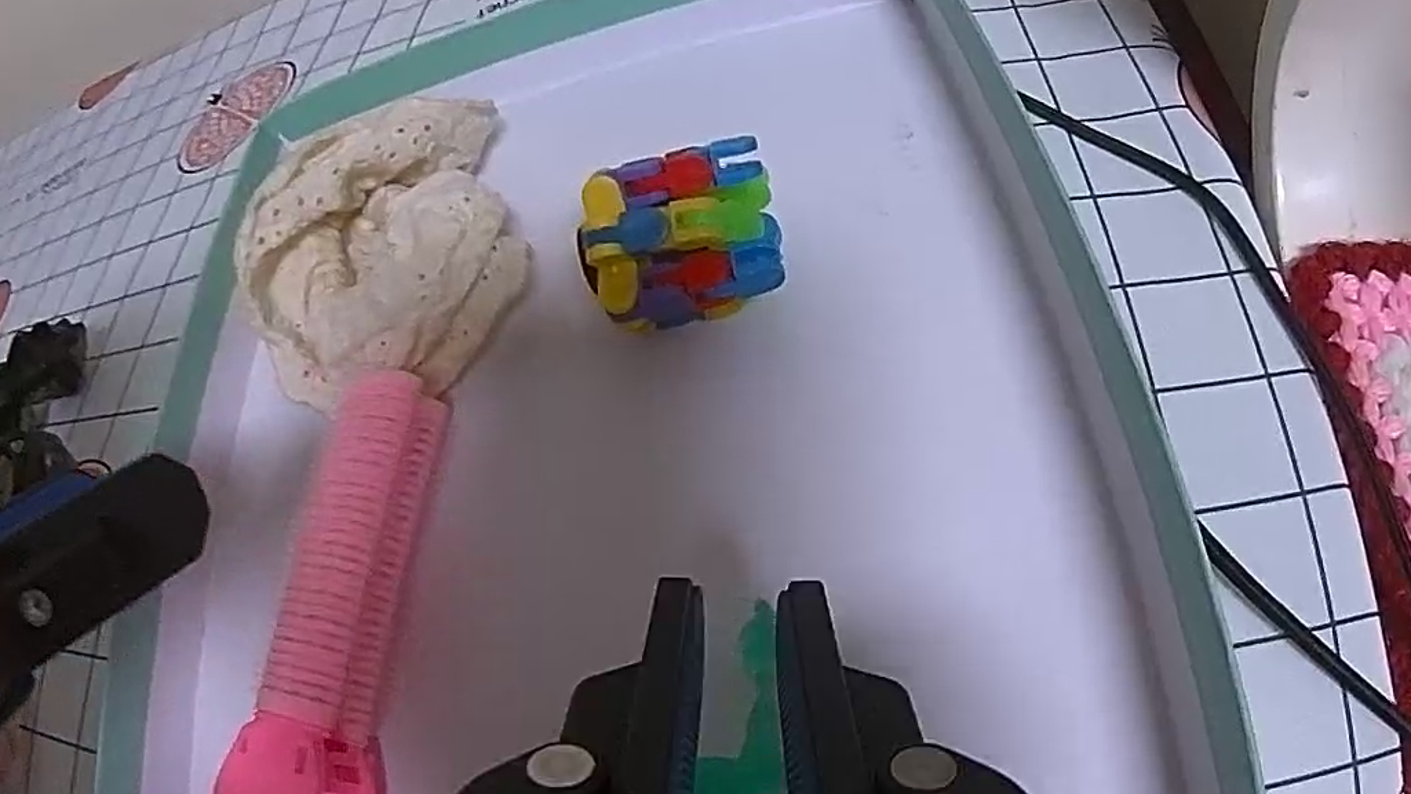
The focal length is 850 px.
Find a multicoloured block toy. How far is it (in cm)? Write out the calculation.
Location: (680, 239)
Edges: (582, 262), (771, 215)
Span in pixels = sqrt((771 - 582)^2 + (262 - 215)^2) = 195 px
Actual span ≈ 4.2 cm
Distance from the camera = focal length * actual span / span in pixels = 850 * 4.2 / 195 = 18.3 cm
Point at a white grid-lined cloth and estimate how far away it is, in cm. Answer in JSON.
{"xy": [97, 226], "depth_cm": 33.2}
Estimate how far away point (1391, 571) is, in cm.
13.8
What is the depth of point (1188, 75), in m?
0.222
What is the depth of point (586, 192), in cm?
18.5
